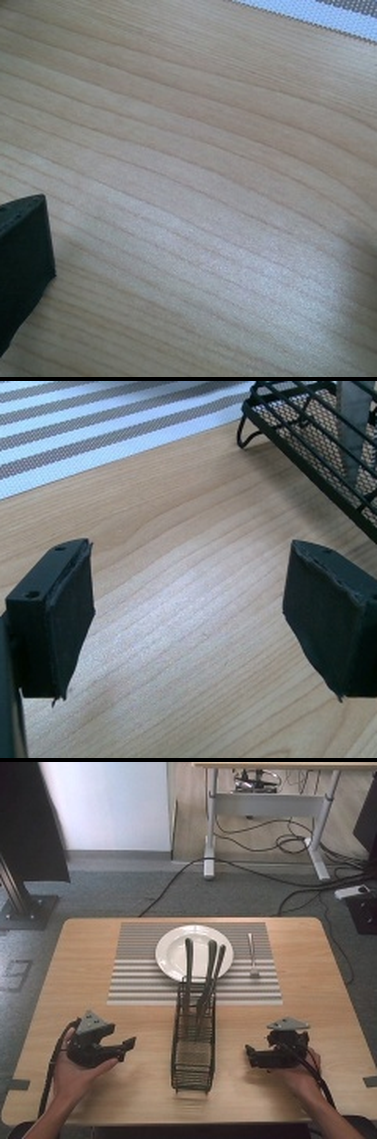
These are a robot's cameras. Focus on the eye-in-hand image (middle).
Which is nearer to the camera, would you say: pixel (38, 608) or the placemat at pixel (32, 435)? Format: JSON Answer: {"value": "pixel (38, 608)"}
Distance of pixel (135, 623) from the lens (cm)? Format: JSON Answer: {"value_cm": 15.5}
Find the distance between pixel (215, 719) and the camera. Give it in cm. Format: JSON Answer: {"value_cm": 14.0}
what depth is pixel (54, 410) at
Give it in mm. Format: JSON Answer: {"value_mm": 225}
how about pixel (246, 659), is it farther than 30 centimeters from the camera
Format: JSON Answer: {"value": false}
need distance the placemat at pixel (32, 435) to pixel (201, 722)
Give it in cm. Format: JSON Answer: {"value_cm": 19.3}
